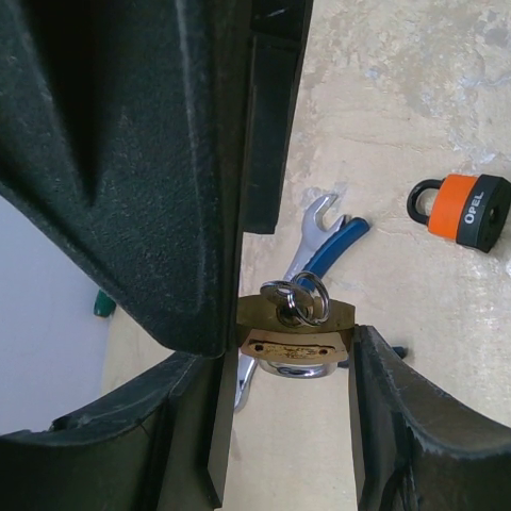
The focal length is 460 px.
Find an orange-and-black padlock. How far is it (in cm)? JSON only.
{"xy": [470, 210], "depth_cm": 27.7}
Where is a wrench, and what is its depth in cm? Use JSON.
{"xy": [326, 242], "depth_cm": 36.9}
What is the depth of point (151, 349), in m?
0.570
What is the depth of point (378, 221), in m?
0.358
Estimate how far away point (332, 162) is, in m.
0.409
